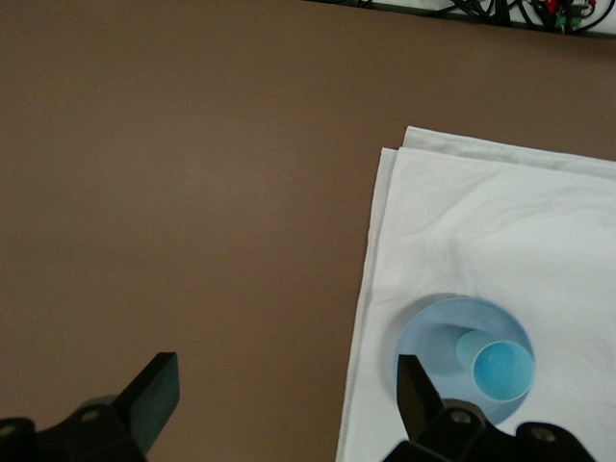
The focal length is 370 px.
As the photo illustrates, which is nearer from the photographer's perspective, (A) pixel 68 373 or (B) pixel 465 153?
(B) pixel 465 153

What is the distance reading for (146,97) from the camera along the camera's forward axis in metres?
0.54

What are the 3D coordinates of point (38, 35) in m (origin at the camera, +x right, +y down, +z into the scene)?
(-0.404, -0.296, 0.549)

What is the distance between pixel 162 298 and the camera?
553 millimetres

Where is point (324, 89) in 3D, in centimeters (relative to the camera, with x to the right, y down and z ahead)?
(2.0, -20.7, 53.2)

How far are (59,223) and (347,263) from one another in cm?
43.6

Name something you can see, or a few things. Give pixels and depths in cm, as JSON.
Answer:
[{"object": "blue plate", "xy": [433, 328], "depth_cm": 53.0}, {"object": "cup", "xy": [502, 370], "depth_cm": 49.0}]

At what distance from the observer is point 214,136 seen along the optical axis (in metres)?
0.54

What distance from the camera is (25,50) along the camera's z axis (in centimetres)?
55.0

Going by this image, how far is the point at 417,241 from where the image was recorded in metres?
0.53

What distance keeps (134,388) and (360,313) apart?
0.44 metres

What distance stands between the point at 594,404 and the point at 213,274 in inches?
22.88

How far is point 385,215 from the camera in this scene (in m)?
0.53

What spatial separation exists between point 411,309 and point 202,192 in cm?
34.7

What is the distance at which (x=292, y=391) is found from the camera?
54.6 cm

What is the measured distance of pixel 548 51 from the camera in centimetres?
51.5

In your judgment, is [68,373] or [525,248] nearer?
[525,248]
